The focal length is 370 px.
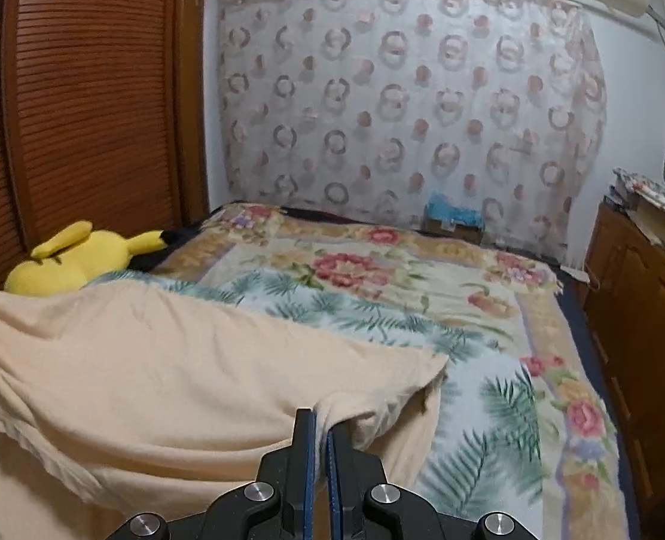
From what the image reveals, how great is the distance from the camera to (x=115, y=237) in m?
0.889

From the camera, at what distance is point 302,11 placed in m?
1.781

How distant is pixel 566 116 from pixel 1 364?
7.394 ft

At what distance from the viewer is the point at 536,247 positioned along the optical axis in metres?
1.914

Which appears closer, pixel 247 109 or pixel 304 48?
pixel 304 48

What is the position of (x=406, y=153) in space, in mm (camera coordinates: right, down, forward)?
(420, -668, 1999)

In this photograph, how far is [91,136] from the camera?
36.80 inches

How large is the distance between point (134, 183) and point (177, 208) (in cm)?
28.4

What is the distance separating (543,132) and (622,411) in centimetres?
143.5

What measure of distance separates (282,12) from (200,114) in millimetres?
813

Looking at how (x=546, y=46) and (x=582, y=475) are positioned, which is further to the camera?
(x=546, y=46)

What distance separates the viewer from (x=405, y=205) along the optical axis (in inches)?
83.35

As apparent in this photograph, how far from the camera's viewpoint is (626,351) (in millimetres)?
1221

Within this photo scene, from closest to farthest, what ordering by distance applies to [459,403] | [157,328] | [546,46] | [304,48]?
[157,328] < [459,403] < [546,46] < [304,48]

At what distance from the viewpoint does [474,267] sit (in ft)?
4.208

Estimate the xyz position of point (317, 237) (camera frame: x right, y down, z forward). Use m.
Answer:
(-0.057, -0.127, 1.443)

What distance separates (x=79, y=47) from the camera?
77.3cm

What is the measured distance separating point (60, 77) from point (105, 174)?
385mm

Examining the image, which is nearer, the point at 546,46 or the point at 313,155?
the point at 546,46

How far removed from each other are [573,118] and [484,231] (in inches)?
34.22

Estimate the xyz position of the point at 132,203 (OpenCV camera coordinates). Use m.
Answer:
(-0.710, -0.263, 1.179)

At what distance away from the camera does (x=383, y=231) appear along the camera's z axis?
1503mm

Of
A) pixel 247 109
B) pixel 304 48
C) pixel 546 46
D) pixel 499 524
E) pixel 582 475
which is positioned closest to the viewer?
pixel 499 524
